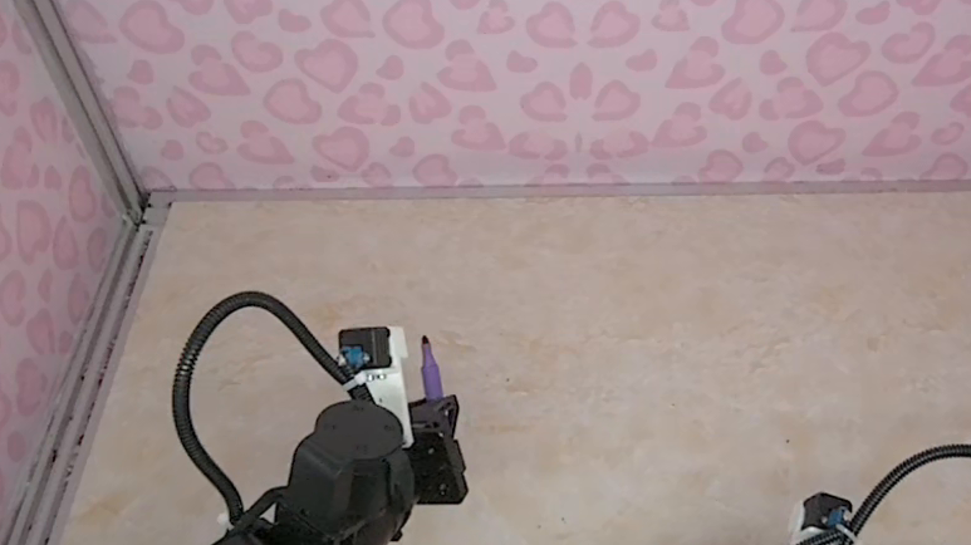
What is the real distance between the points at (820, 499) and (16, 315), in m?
0.852
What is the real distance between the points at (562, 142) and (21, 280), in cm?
65.2
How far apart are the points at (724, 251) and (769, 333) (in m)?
0.132
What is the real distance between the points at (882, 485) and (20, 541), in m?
0.852
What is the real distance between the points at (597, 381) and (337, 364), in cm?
43.9
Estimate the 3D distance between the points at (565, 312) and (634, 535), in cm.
28.5
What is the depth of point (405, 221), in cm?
121.4
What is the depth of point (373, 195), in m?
1.241
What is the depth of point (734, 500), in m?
0.960
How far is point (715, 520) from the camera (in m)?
0.943
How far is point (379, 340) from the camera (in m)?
0.698
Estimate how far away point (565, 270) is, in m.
1.161
